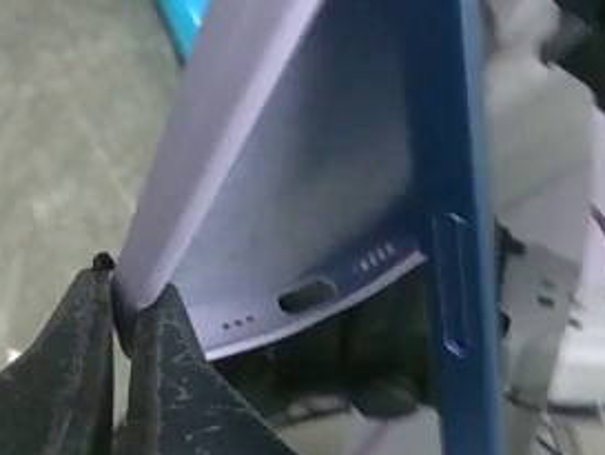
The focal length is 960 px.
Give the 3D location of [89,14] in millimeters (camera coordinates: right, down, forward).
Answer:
(-125, -124, 544)

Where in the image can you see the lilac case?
[278, 67]

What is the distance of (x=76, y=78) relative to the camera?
0.534 m

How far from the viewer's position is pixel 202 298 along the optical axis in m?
0.153

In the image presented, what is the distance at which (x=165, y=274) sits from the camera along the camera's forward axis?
130mm

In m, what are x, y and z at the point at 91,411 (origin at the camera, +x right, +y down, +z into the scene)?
(-0.021, 0.018, 0.092)

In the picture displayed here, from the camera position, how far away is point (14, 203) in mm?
495

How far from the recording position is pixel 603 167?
31.72 inches

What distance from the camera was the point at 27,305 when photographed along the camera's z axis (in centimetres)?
49.9

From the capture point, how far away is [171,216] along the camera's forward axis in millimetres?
125

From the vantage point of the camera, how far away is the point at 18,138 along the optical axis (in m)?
0.499
